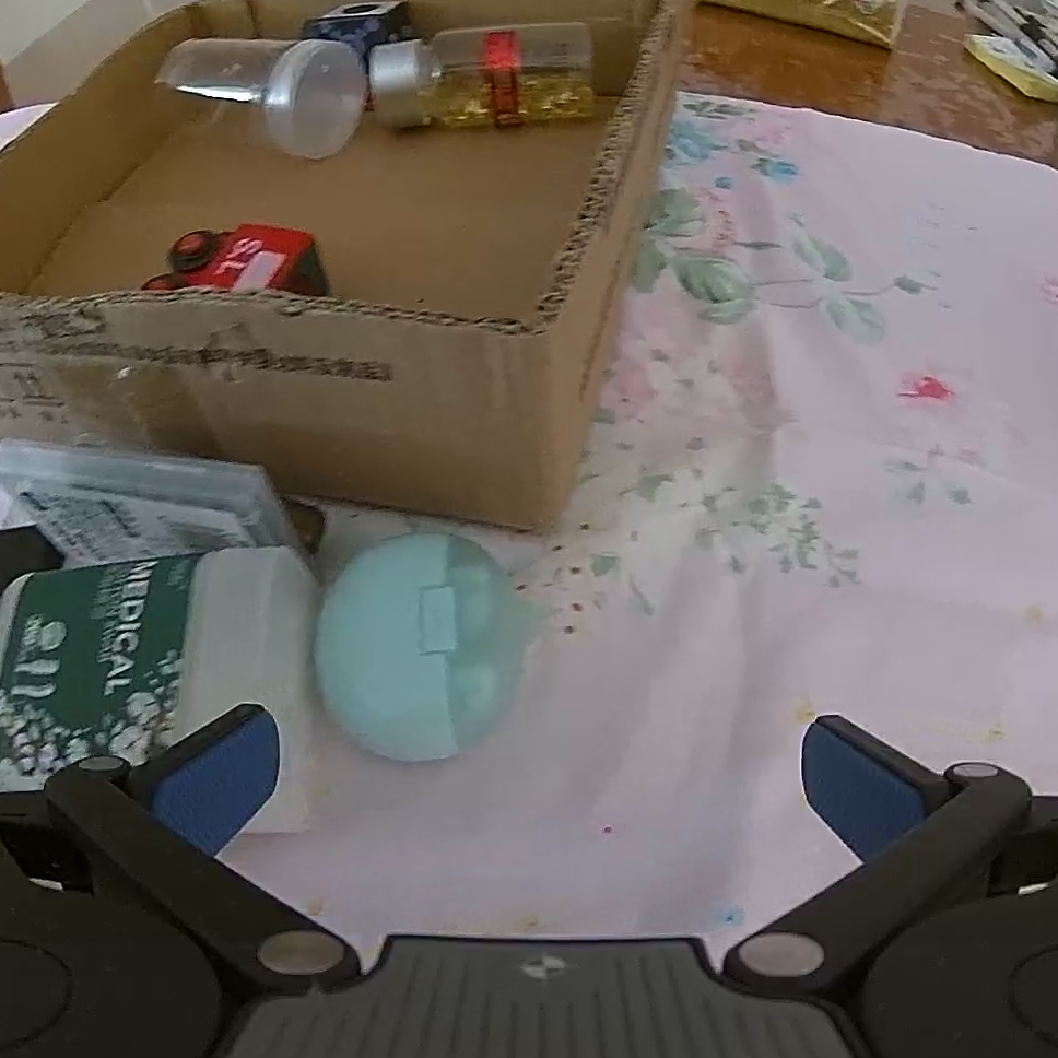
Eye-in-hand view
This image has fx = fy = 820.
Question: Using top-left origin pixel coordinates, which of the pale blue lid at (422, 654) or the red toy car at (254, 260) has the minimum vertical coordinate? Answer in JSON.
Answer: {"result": "the red toy car"}

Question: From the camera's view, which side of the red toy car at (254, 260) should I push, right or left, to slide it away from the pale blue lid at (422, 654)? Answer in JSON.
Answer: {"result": "right"}

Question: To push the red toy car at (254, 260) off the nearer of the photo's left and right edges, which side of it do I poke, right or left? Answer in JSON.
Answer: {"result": "right"}

